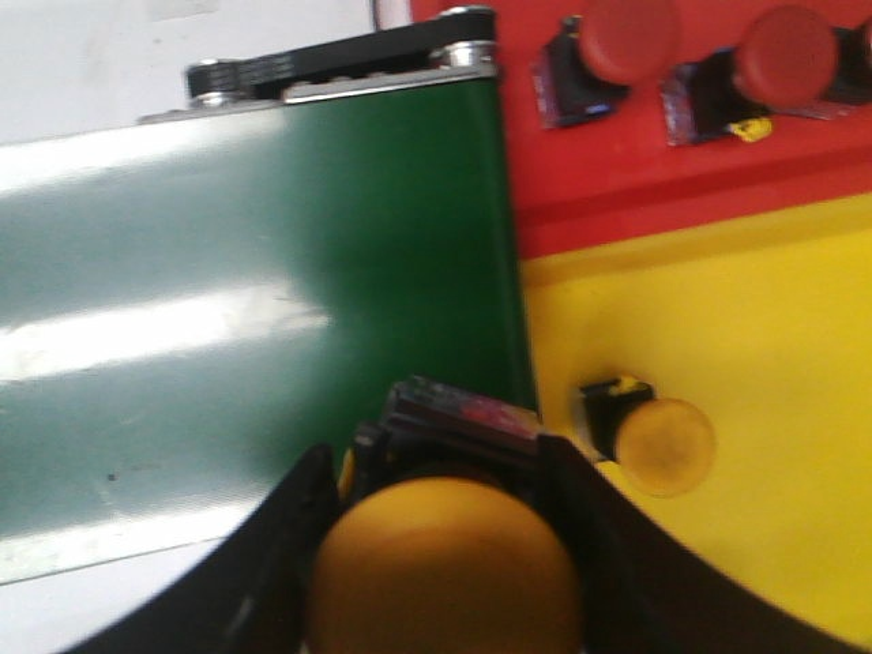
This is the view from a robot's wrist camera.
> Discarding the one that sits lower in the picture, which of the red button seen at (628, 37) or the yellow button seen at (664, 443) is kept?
the red button
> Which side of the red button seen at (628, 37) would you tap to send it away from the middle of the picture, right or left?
left
